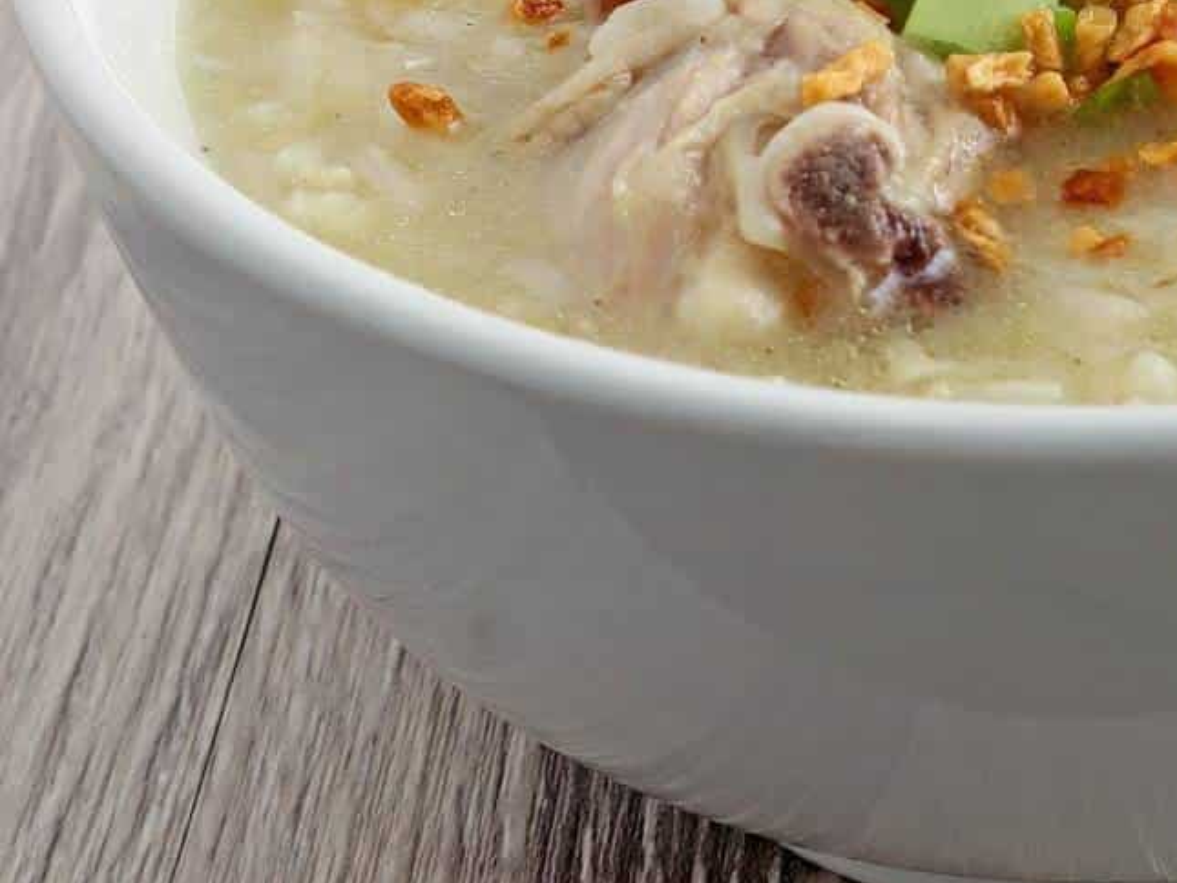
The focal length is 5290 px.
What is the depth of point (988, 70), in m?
0.46
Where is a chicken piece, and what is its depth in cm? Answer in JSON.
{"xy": [758, 152], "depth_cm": 44.6}
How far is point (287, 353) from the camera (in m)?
0.41
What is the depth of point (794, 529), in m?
0.40
